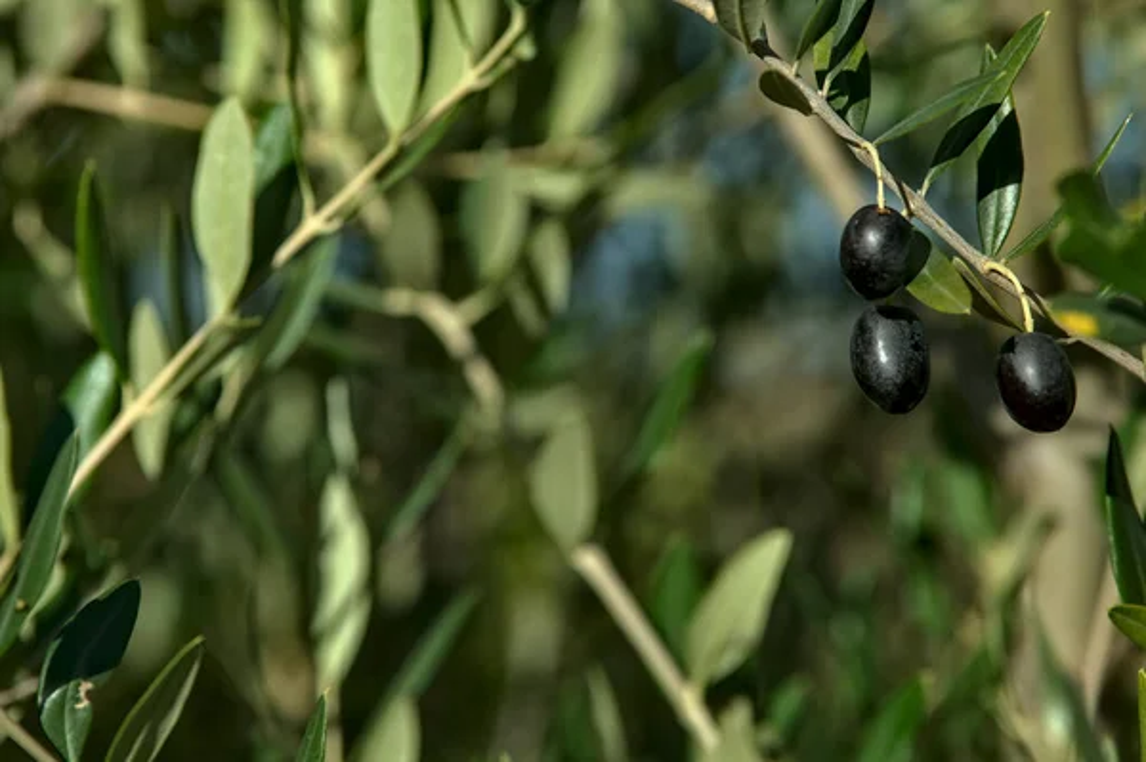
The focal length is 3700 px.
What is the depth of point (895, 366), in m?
0.78
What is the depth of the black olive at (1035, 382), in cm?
75.5
